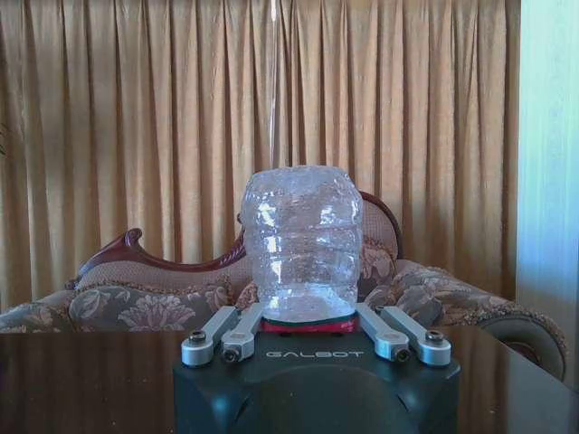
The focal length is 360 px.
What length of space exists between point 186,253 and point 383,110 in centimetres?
163.1

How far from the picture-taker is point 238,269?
5.849ft

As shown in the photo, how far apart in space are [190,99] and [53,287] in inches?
60.53

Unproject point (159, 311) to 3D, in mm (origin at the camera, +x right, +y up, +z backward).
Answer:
(-548, -400, -1534)

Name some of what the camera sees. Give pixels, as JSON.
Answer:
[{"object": "bottle", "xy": [304, 243]}]

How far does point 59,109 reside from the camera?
7.466ft

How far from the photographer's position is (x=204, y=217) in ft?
7.697

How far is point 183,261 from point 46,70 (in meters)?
1.510

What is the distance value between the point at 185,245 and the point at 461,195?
6.268 ft

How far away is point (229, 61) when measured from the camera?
7.539 feet

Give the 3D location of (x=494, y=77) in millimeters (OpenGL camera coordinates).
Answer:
(1428, 976, -2404)

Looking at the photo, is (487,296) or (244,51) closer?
(487,296)

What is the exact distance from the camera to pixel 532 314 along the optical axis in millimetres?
980

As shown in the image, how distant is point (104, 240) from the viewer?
2.341 metres

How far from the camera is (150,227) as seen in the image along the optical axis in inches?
92.31

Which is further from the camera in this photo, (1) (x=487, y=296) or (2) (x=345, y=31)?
(2) (x=345, y=31)

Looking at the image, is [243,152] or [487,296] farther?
[243,152]

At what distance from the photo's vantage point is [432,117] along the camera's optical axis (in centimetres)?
241.2
